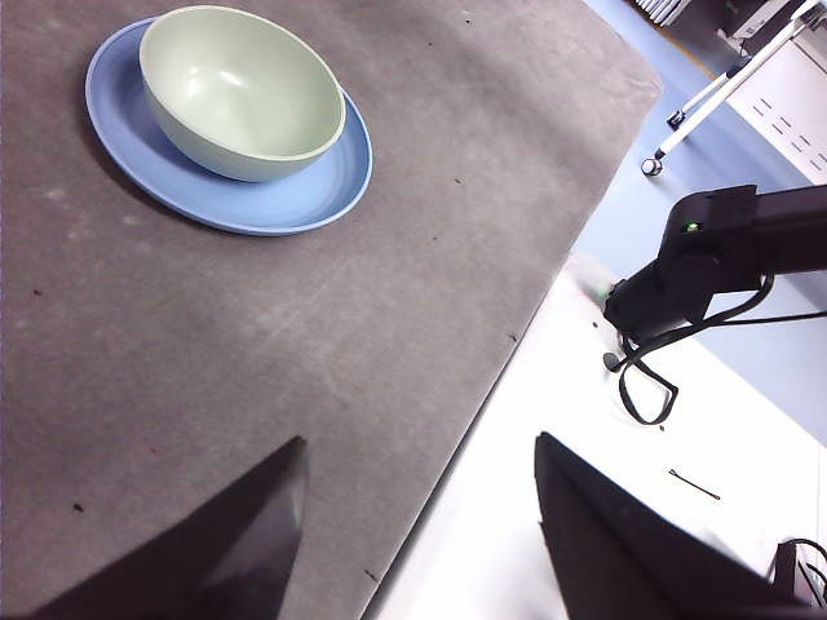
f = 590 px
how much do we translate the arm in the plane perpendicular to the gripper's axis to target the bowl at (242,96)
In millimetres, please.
144 to the left and 67 up
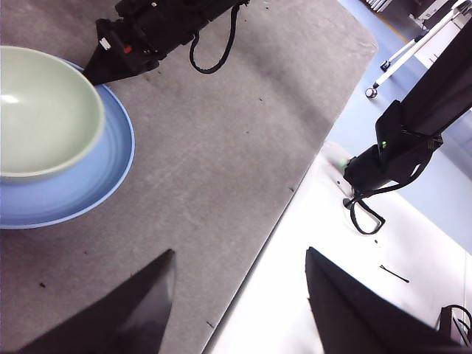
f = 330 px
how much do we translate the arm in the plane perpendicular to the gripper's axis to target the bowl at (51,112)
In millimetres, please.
198 to the left and 12 up
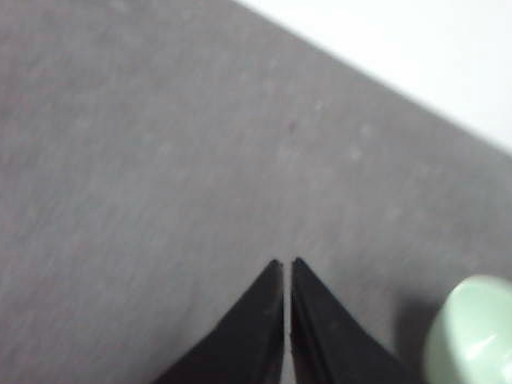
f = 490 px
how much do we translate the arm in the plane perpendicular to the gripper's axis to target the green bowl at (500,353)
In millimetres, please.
149 to the right and 182 down
